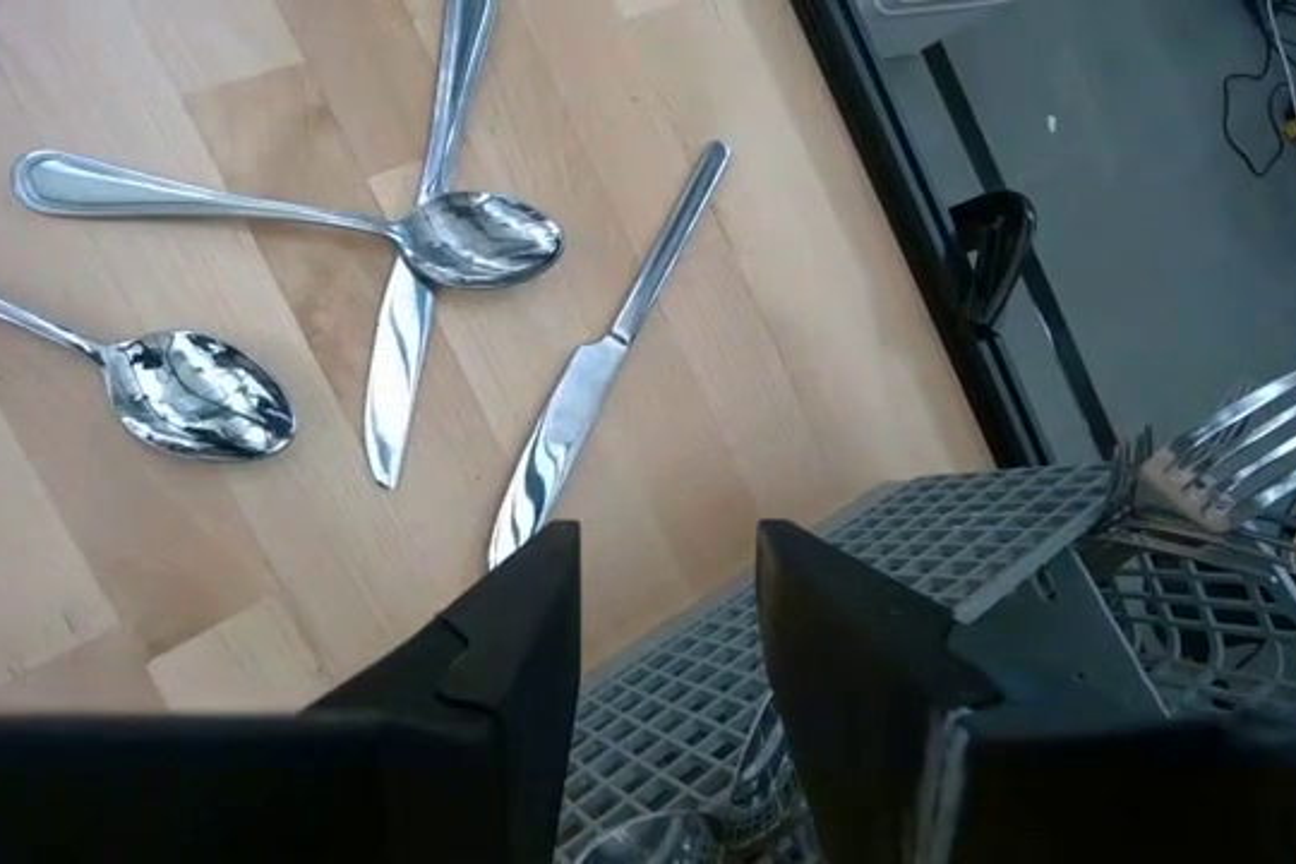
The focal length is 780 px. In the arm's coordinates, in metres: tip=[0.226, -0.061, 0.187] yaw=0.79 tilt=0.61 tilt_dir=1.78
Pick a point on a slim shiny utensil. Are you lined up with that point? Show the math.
Slim shiny utensil: pixel (402, 334)
Going straight down, the gripper lands at: (440, 543)
Gap right in the picture ≈ -0.017 m
Gap up in the picture ≈ 0.078 m
Picture right, in the arm's axes = (cos(yaw), sin(yaw)) = (cos(0.79), sin(0.79)) = (0.704, 0.710)
Picture up, in the arm's axes = (-sin(yaw), cos(yaw)) = (-0.710, 0.704)
Move = gap right × picture right + gap up × picture up = -0.017 × (0.704, 0.710) + 0.078 × (-0.710, 0.704) = (-0.067, 0.043) m
Goal = tip + move = (0.226, -0.061) + (-0.067, 0.043) = (0.159, -0.018) m
Distance to move = √((-0.067)² + 0.043²) = 0.080 m
Lined up (within 0.02 m)? 0.080 ≥ 0.02, so no
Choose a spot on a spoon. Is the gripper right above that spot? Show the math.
Spoon: pixel (476, 241)
Going straight down, the gripper lands at: (440, 543)
Gap right in the picture ≈ 0.007 m
Gap up in the picture ≈ 0.110 m
Picture right, in the arm's axes = (cos(yaw), sin(yaw)) = (cos(0.79), sin(0.79)) = (0.704, 0.710)
Picture up, in the arm's axes = (-sin(yaw), cos(yaw)) = (-0.710, 0.704)
Move = gap right × picture right + gap up × picture up = 0.007 × (0.704, 0.710) + 0.110 × (-0.710, 0.704) = (-0.073, 0.082) m
Goal = tip + move = (0.226, -0.061) + (-0.073, 0.082) = (0.153, 0.021) m
Distance to move = √((-0.073)² + 0.082²) = 0.110 m
Lined up (within 0.02 m)? 0.110 ≥ 0.02, so no
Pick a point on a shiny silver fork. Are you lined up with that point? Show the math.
Shiny silver fork: pixel (1213, 483)
Going straight down, the gripper lands at: (440, 543)
Gap right in the picture ≈ 0.193 m
Gap up in the picture ≈ 0.017 m
Picture right, in the arm's axes = (cos(yaw), sin(yaw)) = (cos(0.79), sin(0.79)) = (0.704, 0.710)
Picture up, in the arm's axes = (-sin(yaw), cos(yaw)) = (-0.710, 0.704)
Move = gap right × picture right + gap up × picture up = 0.193 × (0.704, 0.710) + 0.017 × (-0.710, 0.704) = (0.124, 0.149) m
Goal = tip + move = (0.226, -0.061) + (0.124, 0.149) = (0.350, 0.088) m
Distance to move = √(0.124² + 0.149²) = 0.194 m
Lined up (within 0.02 m)? 0.194 ≥ 0.02, so no
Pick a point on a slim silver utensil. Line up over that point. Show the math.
Slim silver utensil: pixel (572, 409)
Going straight down, the gripper lands at: (440, 543)
Gap right in the picture ≈ 0.053 m
Gap up in the picture ≈ 0.053 m
Picture right, in the arm's axes = (cos(yaw), sin(yaw)) = (cos(0.79), sin(0.79)) = (0.704, 0.710)
Picture up, in the arm's axes = (-sin(yaw), cos(yaw)) = (-0.710, 0.704)
Move = gap right × picture right + gap up × picture up = 0.053 × (0.704, 0.710) + 0.053 × (-0.710, 0.704) = (0.000, 0.075) m
Goal = tip + move = (0.226, -0.061) + (0.000, 0.075) = (0.226, 0.014) m
Distance to move = √(0.000² + 0.075²) = 0.075 m
Lined up already (within 0.02 m)? 0.075 ≥ 0.02, so no
